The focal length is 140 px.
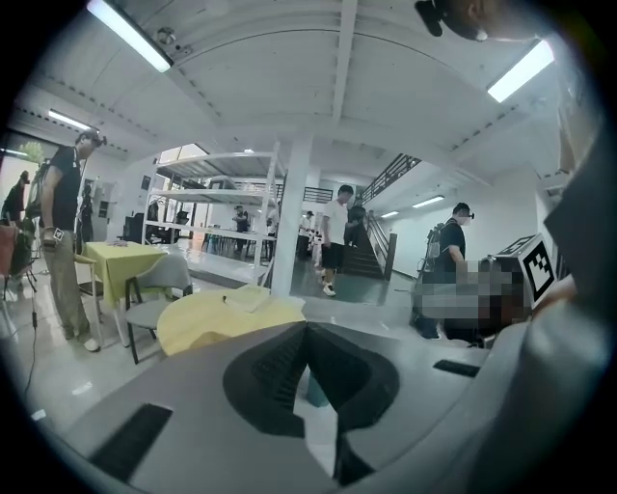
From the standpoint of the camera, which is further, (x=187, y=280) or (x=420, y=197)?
(x=420, y=197)

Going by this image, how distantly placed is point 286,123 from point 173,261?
7.282 ft

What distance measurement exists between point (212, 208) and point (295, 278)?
6697mm

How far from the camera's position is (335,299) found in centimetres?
197.3

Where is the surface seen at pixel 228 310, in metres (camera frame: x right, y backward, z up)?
(-0.350, -0.563, -0.286)

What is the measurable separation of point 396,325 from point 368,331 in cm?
56.5

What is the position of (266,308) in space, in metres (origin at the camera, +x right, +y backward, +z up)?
(-0.204, -0.659, -0.306)

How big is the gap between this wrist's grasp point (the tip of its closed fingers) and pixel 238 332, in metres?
0.491

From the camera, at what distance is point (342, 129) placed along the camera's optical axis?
1.718 metres

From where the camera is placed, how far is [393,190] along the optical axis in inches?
149.66

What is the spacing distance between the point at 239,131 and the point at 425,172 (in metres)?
3.568

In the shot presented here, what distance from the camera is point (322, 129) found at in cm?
172.7

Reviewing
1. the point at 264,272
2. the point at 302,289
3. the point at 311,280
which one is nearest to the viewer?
the point at 264,272

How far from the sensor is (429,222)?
144.28 inches

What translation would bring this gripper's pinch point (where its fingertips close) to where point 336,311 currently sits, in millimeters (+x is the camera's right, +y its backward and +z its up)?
(392, -1818, -877)

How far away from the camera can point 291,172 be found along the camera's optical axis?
1747 millimetres

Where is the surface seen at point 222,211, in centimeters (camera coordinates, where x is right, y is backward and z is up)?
(-441.9, -672.3, 172.0)

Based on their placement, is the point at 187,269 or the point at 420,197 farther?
the point at 420,197

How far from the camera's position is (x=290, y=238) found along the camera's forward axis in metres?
1.775

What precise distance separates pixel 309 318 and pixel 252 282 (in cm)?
104.1

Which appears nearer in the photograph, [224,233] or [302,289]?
[224,233]

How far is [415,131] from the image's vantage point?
60.60 inches

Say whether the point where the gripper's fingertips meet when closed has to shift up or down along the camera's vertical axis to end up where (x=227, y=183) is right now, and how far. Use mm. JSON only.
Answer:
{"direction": "up", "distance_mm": 788}

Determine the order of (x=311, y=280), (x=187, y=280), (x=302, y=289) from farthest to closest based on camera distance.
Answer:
(x=311, y=280)
(x=302, y=289)
(x=187, y=280)

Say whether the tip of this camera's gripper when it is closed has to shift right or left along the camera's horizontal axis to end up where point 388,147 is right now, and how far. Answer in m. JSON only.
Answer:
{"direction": "right", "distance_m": 1.163}

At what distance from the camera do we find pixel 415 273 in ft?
13.461

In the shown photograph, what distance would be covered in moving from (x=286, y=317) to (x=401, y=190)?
4204 mm
